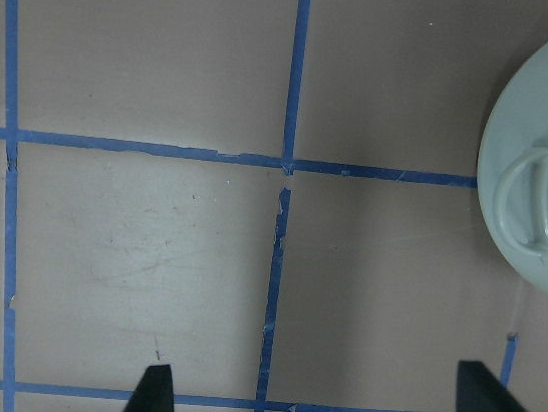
> Tell me how far into the scene the point at (465, 350) sits, measured from the camera. [cm] A rough figure will do. Spell it out.
Forty-five centimetres.
> For this image, determine the depth of the point at (216, 404). [cm] A rough figure will do. Spell it out.
Forty-five centimetres.
> which one is more distant the point at (177, 20) or the point at (289, 374)
The point at (289, 374).
> need distance the point at (177, 20) to the point at (440, 124)
[cm] A rough figure will do. Spell it out.
Twenty-four centimetres.
> Give the depth of the point at (452, 170) relative to the camera. [cm] A rough figure will do. Spell it out.
Forty-two centimetres.
> From where this photo was taken, how far away is the point at (110, 53)? [cm] A rough figure will do. Spell it out.
Thirty-nine centimetres.
> Please tell me the depth of the point at (440, 124) as seen from the camera. [cm] A rough figure will do. Spell it out.
Forty-one centimetres.
